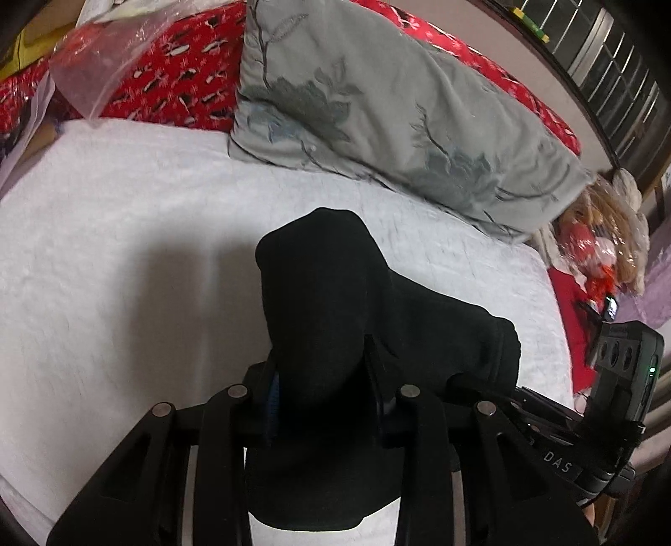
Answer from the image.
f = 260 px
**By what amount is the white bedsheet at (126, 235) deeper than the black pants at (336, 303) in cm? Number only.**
9.6

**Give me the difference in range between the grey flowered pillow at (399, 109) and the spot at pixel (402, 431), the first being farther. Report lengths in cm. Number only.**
19.4

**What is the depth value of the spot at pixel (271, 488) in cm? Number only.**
8.4

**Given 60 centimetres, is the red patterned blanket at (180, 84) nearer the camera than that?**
yes

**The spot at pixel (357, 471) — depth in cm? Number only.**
9.5

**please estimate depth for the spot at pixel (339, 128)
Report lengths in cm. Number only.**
30.3

